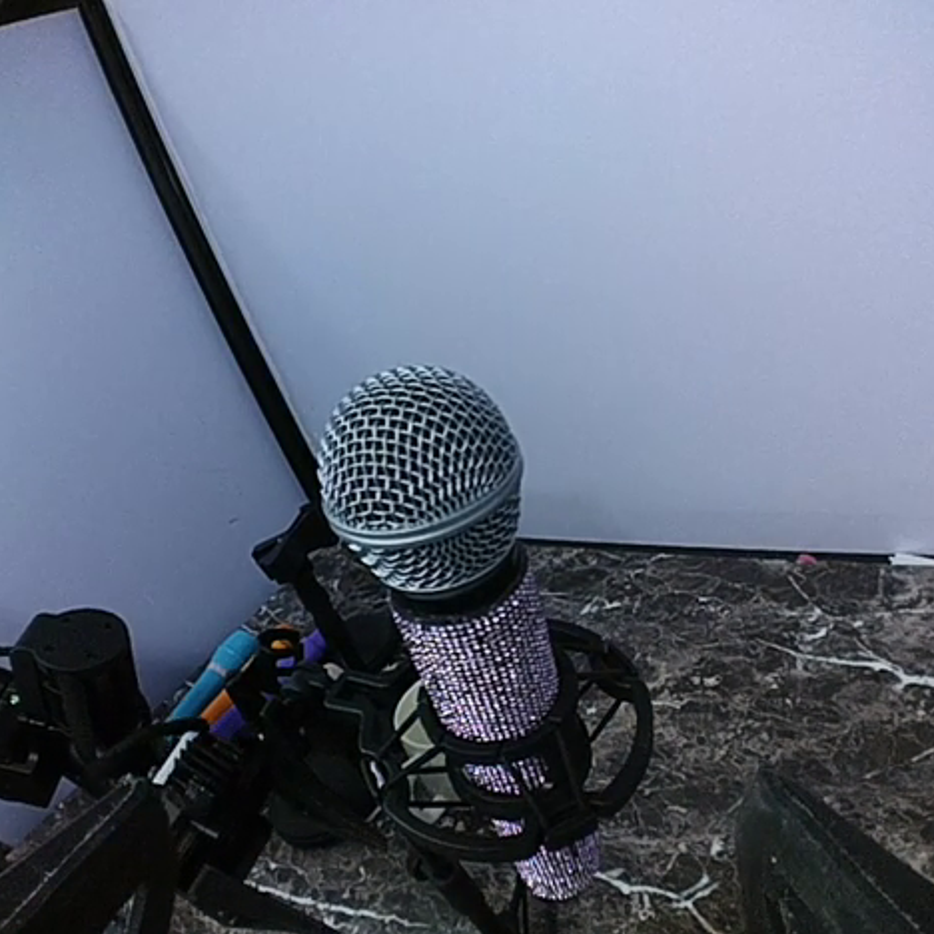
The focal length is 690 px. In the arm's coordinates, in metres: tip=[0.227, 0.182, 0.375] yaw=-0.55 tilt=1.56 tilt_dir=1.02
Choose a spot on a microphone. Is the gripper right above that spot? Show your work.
Microphone: at (418, 456)
Where the gripper would land: below the picture
Gap right in the picture ~ -0.001 m
Gap up in the picture ~ 0.082 m
Picture right, in the arm's axes = (cos(yaw), sin(yaw)) = (cos(-0.55), sin(-0.55)) = (0.853, -0.523)
Picture up, in the arm's axes = (-sin(yaw), cos(yaw)) = (0.523, 0.853)
Move = gap right * picture right + gap up * picture up = -0.001 * (0.853, -0.523) + 0.082 * (0.523, 0.853) = (0.042, 0.070) m
Goal = tip + move = (0.227, 0.182) + (0.042, 0.070) = (0.269, 0.252) m
Length of the move = sqrt(0.042**2 + 0.070**2) = 0.082 m
Lined up (within 0.02 m)? 0.082 >= 0.02, so no
